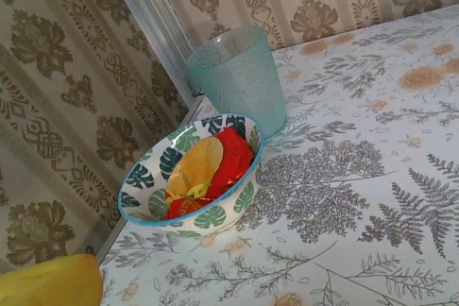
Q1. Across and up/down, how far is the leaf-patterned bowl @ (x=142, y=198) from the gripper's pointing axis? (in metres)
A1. 0.111 meters left, 0.104 meters down.

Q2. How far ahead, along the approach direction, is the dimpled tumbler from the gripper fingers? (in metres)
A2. 0.235 meters.

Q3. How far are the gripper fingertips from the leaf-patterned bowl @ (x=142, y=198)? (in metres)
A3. 0.231 meters.

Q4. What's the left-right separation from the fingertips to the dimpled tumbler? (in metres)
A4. 0.038 meters left.

